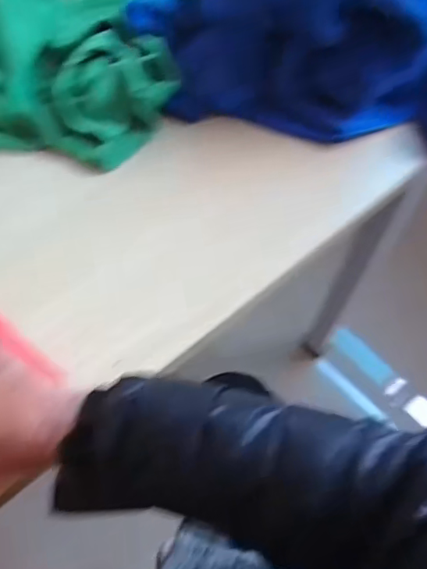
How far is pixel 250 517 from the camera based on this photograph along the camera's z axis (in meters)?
0.305

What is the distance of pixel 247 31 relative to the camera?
60.7 cm

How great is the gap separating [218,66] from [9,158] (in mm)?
258

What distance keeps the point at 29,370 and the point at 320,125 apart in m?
0.437

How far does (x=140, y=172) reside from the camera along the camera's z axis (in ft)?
2.008

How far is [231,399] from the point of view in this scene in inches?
12.85

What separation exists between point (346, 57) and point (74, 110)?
299 millimetres

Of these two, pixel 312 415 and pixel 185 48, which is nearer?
pixel 312 415

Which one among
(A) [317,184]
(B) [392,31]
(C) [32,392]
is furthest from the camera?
(A) [317,184]

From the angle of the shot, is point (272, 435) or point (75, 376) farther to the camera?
point (75, 376)

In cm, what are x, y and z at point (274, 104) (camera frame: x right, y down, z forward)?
(7.0, -20.9, 63.8)

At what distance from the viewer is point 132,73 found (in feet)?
1.935

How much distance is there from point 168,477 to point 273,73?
18.81 inches

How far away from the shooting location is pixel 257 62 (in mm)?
620

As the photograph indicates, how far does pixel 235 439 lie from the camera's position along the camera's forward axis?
306mm

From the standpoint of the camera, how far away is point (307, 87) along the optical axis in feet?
2.036

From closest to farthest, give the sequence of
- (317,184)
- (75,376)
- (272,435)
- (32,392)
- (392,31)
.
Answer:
1. (272,435)
2. (32,392)
3. (75,376)
4. (392,31)
5. (317,184)

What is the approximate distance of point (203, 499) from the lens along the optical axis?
31.1 cm

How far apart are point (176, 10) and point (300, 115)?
189 mm

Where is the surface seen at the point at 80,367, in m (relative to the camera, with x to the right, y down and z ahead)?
(-0.111, 0.069, 0.442)

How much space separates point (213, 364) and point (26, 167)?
0.868 meters

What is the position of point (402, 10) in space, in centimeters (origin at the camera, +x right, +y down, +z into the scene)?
(19.4, -28.2, 57.4)

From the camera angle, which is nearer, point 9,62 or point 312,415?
point 312,415
